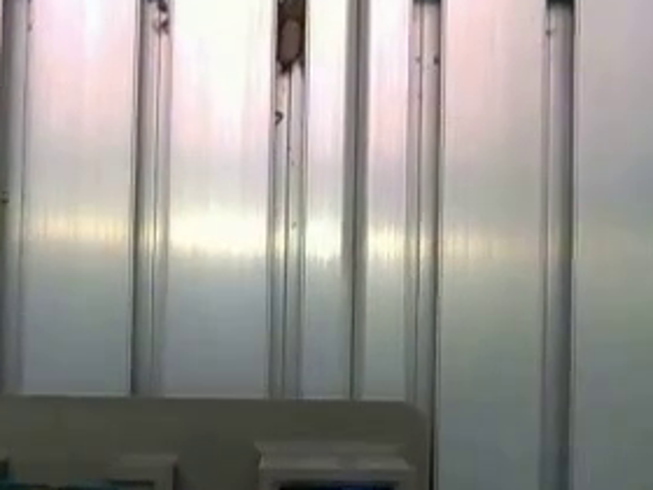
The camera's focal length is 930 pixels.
Query: If you stretched a string from pixel <54, 236> straight to pixel <232, 10>, how long would it be? (Unit: centimetres)
Result: 8.4
Query: Work out how far pixel <260, 253> is from the camera's viewpoint. (Unit: centimetres)
Result: 27.1
Query: Camera-to-pixel <567, 355> range? (Unit: centimetres)
Result: 27.3
Query: Camera-to-pixel <8, 194> range? (Unit: centimetres)
Result: 27.2
Query: Pixel <255, 152> from pixel <190, 243>, distance? (Unit: centimetres)
Result: 3.3
Query: Where along the depth axis is pixel <54, 236>, counting from the camera? (Unit: centimetres)
Result: 27.0
